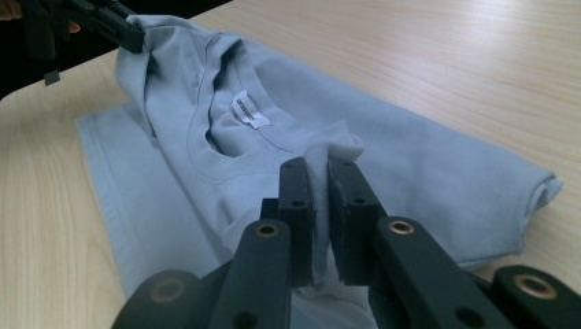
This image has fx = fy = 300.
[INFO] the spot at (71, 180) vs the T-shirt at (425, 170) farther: The spot at (71, 180)
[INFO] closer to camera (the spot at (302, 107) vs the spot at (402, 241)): The spot at (402, 241)
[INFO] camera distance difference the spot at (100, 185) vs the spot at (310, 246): 17 centimetres
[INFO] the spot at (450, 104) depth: 24 centimetres
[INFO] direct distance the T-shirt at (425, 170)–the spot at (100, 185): 25 centimetres
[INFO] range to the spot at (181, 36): 28 centimetres
